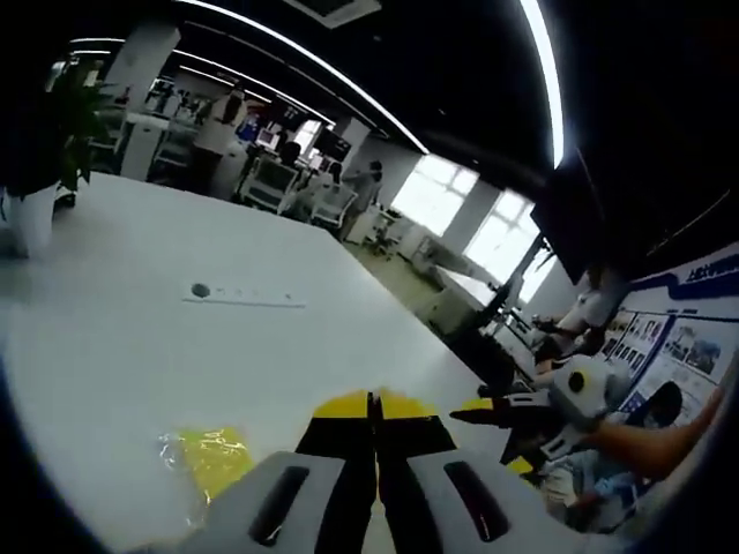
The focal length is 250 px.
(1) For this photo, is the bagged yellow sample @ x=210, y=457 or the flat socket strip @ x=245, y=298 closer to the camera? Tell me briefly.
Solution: The bagged yellow sample is nearer the lens.
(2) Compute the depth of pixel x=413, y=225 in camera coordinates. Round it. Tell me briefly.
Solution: Roughly 17ft.
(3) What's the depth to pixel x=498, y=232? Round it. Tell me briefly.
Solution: 14ft from the camera.
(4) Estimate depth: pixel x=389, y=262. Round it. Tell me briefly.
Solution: Depth: 15ft.
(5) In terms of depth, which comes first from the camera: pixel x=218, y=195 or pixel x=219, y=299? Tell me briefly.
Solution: It looks like pixel x=219, y=299 is nearer.
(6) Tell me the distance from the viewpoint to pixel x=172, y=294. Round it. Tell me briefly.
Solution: About 1ft from the camera.
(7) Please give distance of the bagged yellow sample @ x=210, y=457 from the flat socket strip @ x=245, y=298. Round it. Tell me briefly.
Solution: approx 1ft
